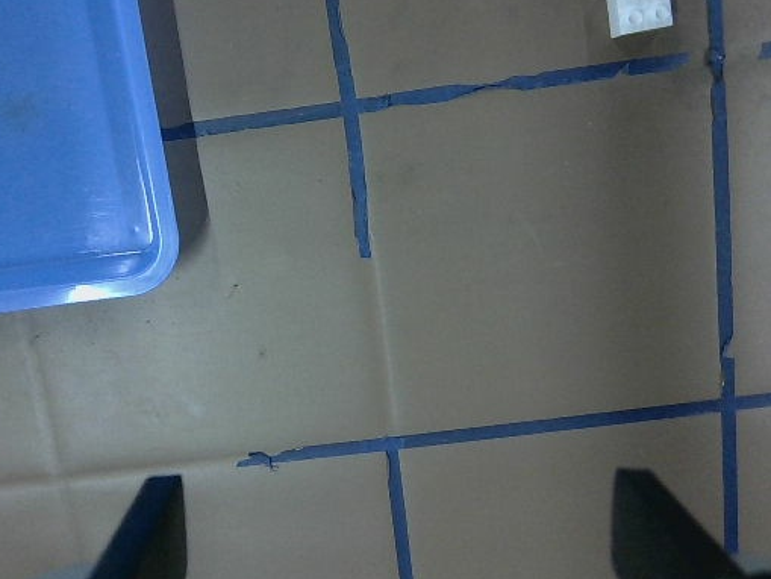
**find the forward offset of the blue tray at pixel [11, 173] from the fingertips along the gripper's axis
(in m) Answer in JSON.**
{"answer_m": 0.323}

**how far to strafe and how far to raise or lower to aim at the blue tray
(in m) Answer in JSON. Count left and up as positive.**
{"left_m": 0.237, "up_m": 0.069}

